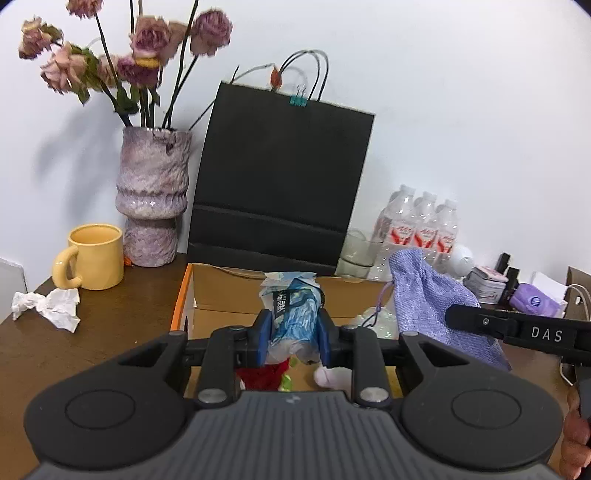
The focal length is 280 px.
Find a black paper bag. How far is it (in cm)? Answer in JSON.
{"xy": [281, 177], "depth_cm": 41.6}
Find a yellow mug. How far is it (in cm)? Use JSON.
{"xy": [92, 257], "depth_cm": 31.7}
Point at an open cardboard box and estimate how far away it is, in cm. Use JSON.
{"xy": [222, 292], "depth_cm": 36.7}
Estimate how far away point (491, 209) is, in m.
0.595
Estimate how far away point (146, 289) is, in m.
0.383
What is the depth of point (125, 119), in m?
0.343
